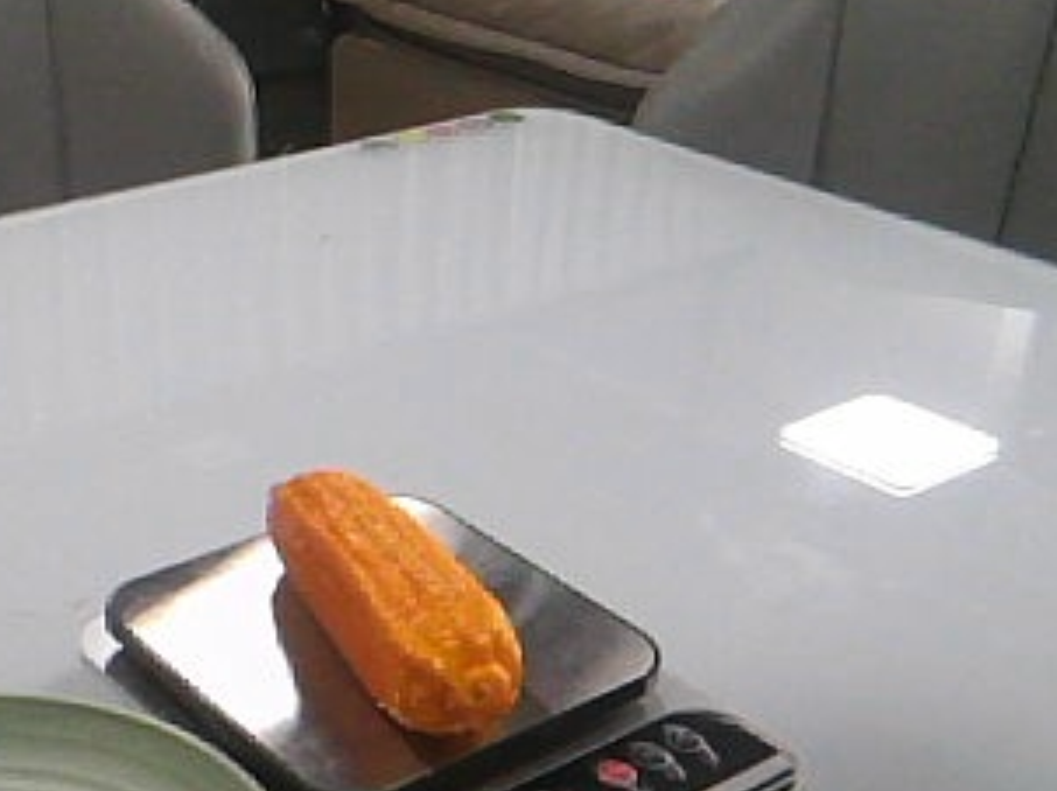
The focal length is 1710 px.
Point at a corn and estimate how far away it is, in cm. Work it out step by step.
Position in the image: (418, 628)
Opposite edges: (338, 643), (450, 554)
Size in pixels = sqrt((450 - 338)**2 + (643 - 554)**2) = 143 px
Physical size ~ 4.3 cm
Depth = focal length * physical size / size in pixels = 1710 * 4.3 / 143 = 51.4 cm
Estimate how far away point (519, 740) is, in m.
0.504
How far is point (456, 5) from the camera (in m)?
1.909
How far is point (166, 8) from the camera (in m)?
1.232
